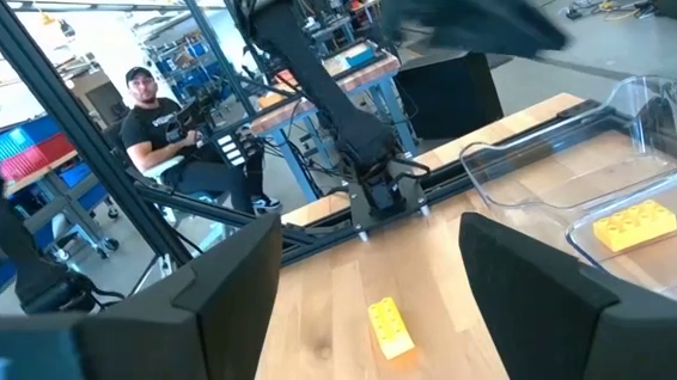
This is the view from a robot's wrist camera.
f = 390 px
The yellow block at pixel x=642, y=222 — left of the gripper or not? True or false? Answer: False
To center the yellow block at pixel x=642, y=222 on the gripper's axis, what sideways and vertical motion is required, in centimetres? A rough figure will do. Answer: 29 right / 14 down
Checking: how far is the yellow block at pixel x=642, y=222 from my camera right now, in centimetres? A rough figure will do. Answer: 38
